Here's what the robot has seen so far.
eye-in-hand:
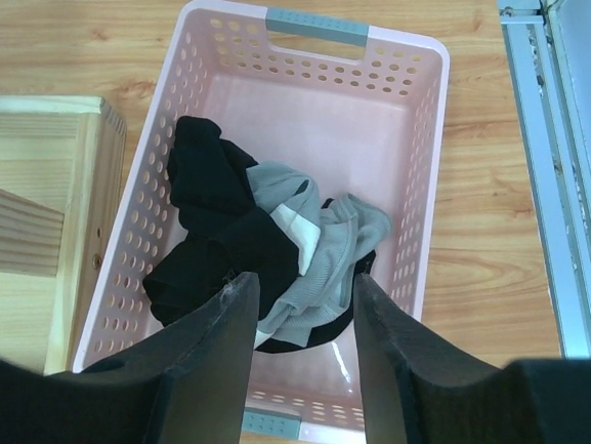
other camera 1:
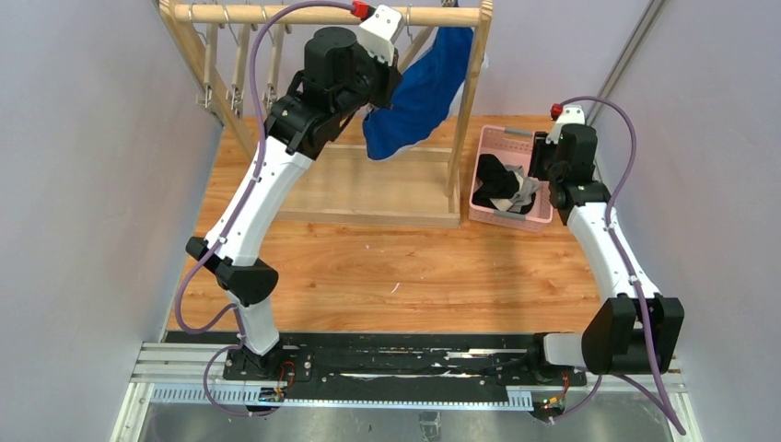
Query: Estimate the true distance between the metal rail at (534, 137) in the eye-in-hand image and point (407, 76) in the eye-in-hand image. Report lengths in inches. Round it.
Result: roughly 6 in
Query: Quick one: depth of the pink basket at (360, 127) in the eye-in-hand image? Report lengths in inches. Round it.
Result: roughly 16 in
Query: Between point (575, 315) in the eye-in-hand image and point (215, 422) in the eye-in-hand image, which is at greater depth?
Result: point (575, 315) in the eye-in-hand image
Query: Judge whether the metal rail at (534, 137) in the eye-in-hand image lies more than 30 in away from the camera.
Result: no
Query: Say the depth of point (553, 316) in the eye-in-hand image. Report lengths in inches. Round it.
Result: roughly 14 in
